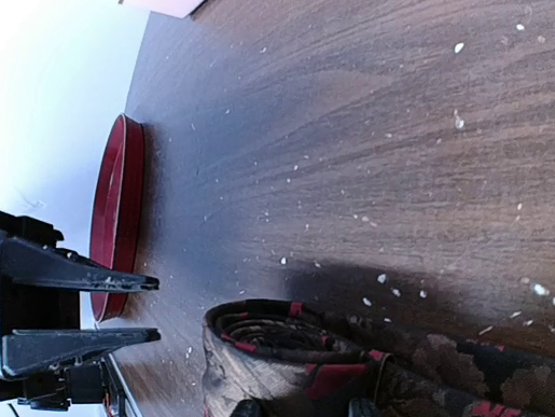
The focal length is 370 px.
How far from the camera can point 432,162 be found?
10.2 cm

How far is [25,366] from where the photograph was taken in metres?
0.131

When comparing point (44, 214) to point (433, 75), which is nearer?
point (433, 75)

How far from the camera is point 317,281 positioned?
0.454 ft

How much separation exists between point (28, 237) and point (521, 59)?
0.804 ft

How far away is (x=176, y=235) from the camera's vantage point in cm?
27.8

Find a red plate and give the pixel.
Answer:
(116, 211)

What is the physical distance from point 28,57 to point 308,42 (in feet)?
2.300

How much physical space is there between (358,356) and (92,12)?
841mm

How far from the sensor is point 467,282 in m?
0.088

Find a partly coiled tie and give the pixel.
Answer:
[273,341]

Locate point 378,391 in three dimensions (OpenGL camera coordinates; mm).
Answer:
(30, -56, -98)

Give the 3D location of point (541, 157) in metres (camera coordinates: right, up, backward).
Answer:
(0.065, 0.013, -0.074)

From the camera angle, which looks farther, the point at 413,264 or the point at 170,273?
the point at 170,273

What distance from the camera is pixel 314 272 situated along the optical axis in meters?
0.141

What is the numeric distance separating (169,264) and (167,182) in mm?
77

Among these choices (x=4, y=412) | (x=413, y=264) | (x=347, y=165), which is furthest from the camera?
(x=4, y=412)

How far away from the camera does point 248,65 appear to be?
0.216m

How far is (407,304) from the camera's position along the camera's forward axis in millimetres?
103
